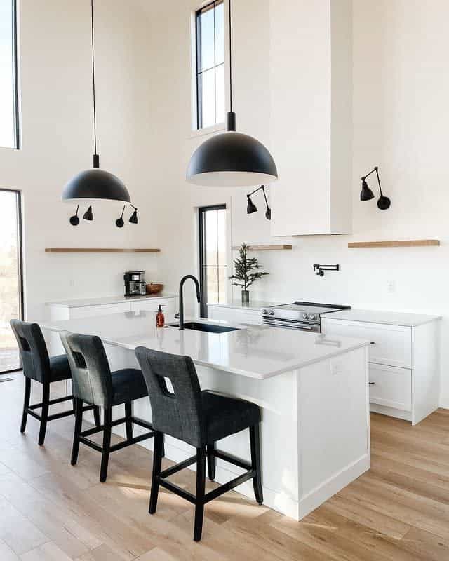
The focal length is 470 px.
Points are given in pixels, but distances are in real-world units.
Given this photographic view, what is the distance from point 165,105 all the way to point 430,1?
3908 mm

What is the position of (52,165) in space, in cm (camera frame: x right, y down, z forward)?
(-220, -147, 599)

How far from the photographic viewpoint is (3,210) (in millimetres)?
5668

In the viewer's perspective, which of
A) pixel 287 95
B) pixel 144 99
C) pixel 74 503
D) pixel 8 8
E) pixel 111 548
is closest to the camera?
pixel 111 548

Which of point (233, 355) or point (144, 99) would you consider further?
point (144, 99)

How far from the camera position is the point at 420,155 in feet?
14.0

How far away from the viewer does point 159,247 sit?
23.7 feet

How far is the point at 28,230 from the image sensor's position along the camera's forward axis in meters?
5.79

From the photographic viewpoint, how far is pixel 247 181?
311cm

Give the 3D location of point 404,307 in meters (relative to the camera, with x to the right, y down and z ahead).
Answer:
(1.70, 0.25, 4.42)

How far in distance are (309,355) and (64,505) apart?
5.33ft

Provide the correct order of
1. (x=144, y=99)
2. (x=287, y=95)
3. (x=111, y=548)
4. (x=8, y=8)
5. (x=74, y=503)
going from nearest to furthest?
(x=111, y=548) → (x=74, y=503) → (x=287, y=95) → (x=8, y=8) → (x=144, y=99)

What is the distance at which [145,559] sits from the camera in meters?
2.16

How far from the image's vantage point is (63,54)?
19.9 ft

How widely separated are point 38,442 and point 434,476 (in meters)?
2.80

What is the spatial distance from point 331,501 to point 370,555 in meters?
0.47

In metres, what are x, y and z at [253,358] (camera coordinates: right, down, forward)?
(0.16, 0.42, 2.50)

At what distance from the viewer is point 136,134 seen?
6945mm

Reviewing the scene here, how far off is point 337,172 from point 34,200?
145 inches

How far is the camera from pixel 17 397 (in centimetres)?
471

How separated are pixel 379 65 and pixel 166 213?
12.0 feet

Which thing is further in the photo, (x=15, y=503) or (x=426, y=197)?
(x=426, y=197)
